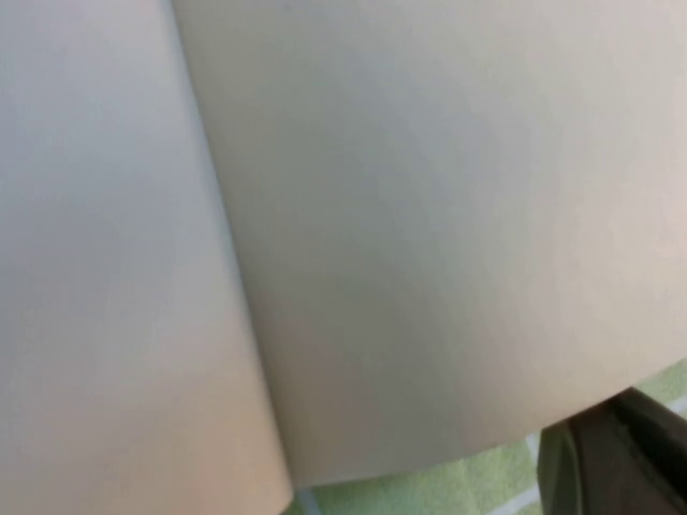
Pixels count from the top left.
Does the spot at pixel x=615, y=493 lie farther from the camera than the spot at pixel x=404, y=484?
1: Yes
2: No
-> 2
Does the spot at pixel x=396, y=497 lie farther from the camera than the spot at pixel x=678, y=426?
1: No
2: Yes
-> 2
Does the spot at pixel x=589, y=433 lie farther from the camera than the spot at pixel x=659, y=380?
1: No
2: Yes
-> 1
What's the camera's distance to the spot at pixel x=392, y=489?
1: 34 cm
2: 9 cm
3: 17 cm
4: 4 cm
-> 3
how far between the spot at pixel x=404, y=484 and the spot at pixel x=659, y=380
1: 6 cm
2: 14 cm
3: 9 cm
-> 3
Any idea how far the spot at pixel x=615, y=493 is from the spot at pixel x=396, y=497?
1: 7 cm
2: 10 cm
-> 2
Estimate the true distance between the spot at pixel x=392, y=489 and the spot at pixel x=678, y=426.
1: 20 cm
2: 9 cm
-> 2
